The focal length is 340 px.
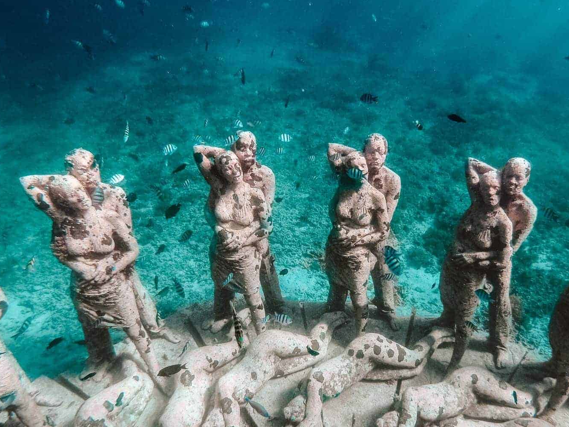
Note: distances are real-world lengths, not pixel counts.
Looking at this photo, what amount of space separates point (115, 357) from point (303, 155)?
10.0m

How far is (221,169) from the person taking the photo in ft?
15.4

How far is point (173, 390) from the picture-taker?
15.0 ft

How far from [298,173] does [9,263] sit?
8525 millimetres

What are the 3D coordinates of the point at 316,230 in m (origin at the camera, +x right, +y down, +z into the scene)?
(0.96, 0.52, 9.58)

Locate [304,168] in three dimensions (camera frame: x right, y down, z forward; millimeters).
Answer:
(831, -1582, 12764)

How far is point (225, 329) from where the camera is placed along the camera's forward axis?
575 centimetres

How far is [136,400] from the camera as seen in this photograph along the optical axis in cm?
448

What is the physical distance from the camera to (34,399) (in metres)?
4.58

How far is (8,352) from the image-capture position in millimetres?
4166

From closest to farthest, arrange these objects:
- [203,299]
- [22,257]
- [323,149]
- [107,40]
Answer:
[203,299] → [22,257] → [323,149] → [107,40]

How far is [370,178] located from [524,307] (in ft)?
14.9

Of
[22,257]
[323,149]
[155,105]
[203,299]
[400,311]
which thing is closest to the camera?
[400,311]

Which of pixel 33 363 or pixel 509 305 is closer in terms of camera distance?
pixel 509 305

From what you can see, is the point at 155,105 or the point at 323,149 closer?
the point at 323,149

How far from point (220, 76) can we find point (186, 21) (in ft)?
83.9

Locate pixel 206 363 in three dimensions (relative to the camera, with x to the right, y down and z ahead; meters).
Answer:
(-1.07, 2.11, 4.75)

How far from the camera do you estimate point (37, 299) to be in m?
8.31

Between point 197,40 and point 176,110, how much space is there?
1853 centimetres

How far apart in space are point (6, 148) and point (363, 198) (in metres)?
18.8

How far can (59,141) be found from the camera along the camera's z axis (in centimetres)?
1723

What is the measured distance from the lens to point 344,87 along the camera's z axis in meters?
21.1
